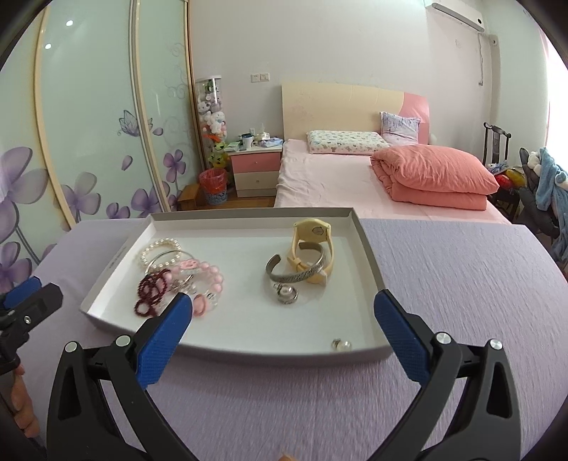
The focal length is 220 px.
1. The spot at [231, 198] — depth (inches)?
79.1
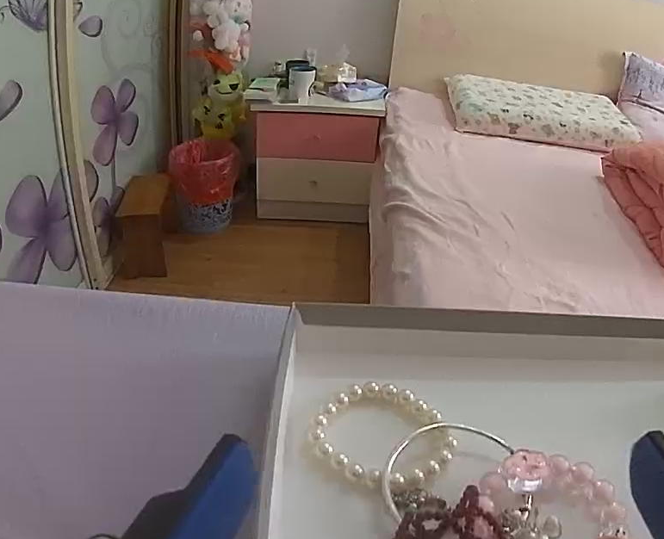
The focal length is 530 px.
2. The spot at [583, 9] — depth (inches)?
68.5
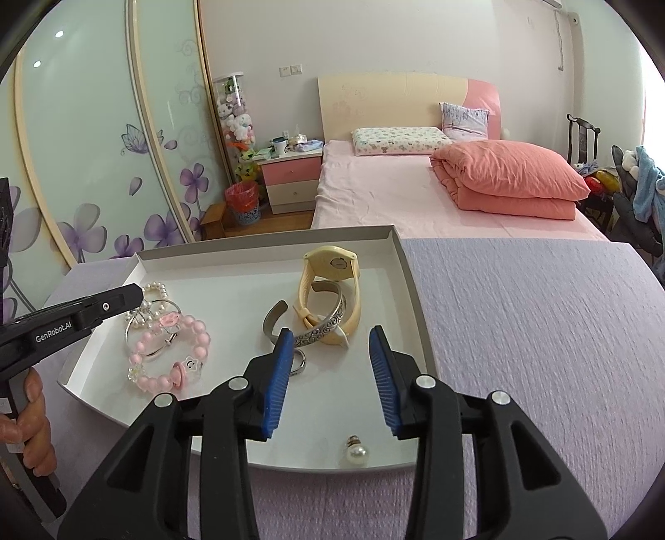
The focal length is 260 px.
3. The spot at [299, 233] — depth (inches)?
10.1
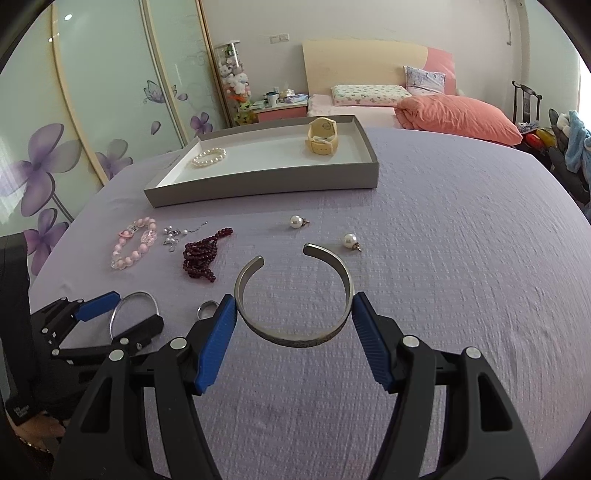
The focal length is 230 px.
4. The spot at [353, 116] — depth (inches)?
14.6
